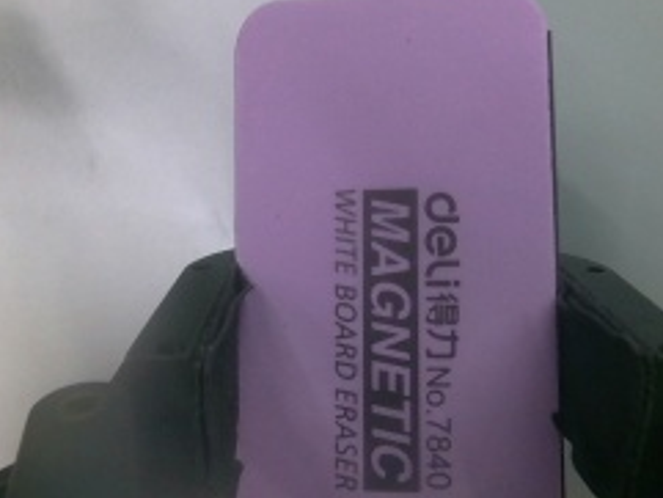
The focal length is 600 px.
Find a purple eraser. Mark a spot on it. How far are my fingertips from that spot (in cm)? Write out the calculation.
Where the fingertips would meet: pixel (384, 304), depth ≈ 11.2 cm
Purple eraser: pixel (400, 444), depth ≈ 8.0 cm
Ahead = object depth - fingertip depth = 8.0 - 11.2 = -3.2 cm
Right of the fingertips ≈ 0.0 cm
Down from the fingertips ≈ 1.6 cm
Distance = √(ahead² + right² + down²) = √((-3.2)² + 0.0² + 1.6²) = 3.6 cm
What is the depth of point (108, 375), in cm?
19.7
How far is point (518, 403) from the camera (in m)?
0.079
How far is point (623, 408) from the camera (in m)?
0.068
